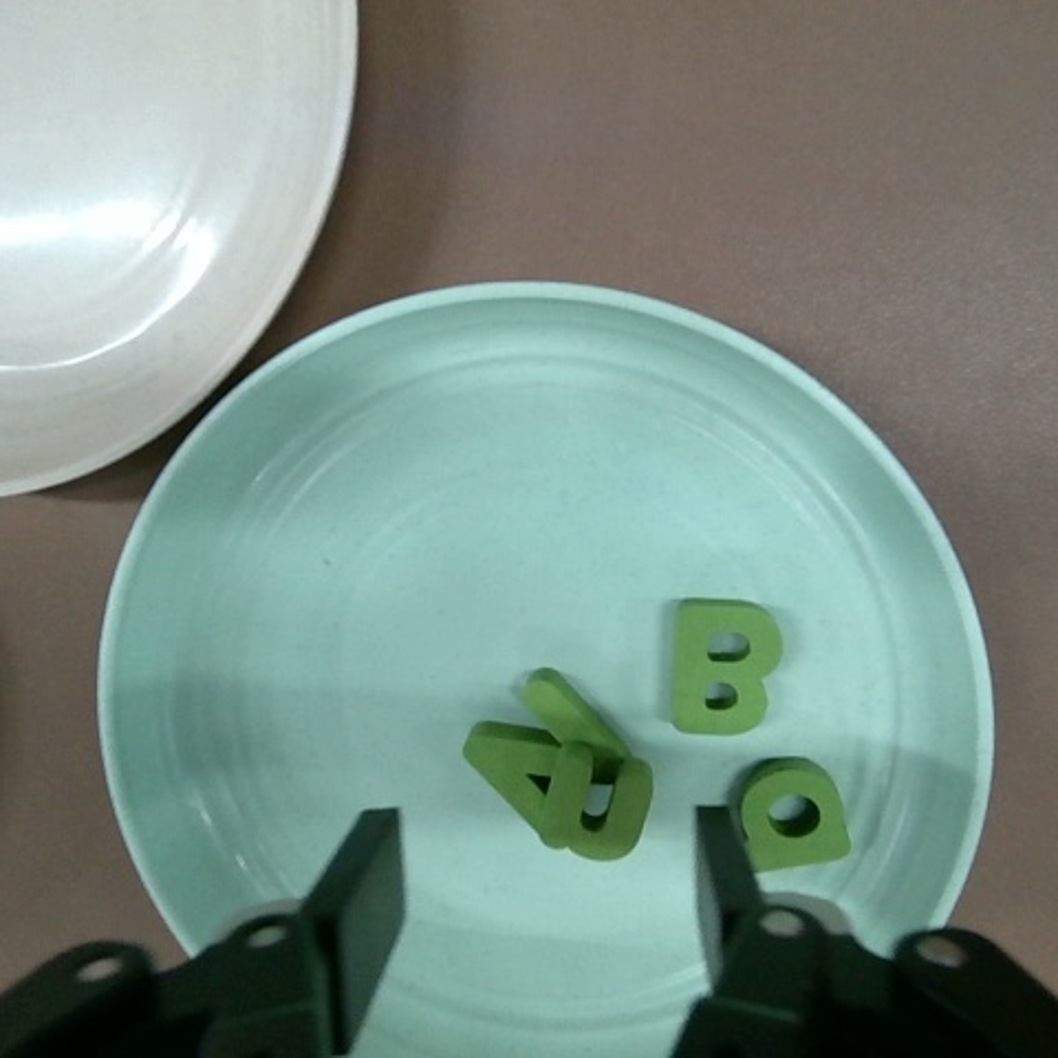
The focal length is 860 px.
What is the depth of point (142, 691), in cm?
20.1
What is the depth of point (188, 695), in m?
0.207
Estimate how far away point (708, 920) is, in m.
0.144
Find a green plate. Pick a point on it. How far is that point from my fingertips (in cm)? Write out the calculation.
Where the fingertips would meet: at (547, 843), depth ≈ 16.4 cm
Green plate: at (479, 486), depth ≈ 20.3 cm
Forward = object depth - fingertip depth = 20.3 - 16.4 = 3.9 cm
Right of the fingertips ≈ -1.9 cm
Down from the fingertips ≈ -7.1 cm
Distance = sqrt(forward^2 + right^2 + down^2) = sqrt(3.9^2 + (-1.9)^2 + (-7.1)^2) = 8.3 cm
